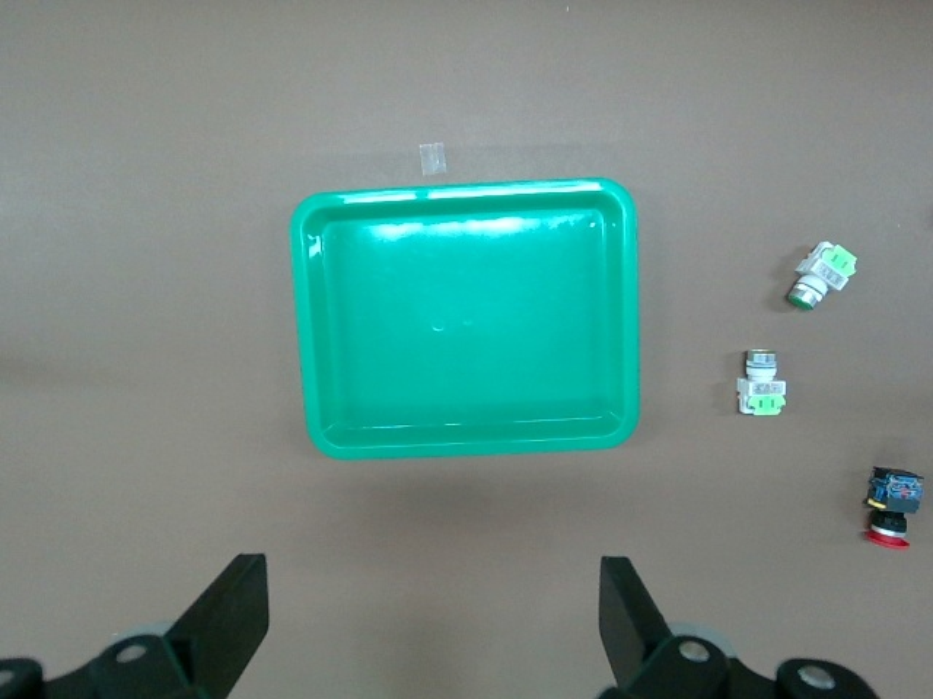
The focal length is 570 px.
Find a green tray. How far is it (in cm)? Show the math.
Pixel: (467, 322)
Edges: (297, 328), (638, 311)
Span in pixels = sqrt((638 - 297)**2 + (328 - 311)**2) = 341 px
Physical span ~ 33.0 cm
Depth = focal length * physical span / span in pixels = 570 * 33.0 / 341 = 55.2 cm
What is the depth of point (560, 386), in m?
0.59
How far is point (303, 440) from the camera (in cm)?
60.3
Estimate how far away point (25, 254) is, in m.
0.58
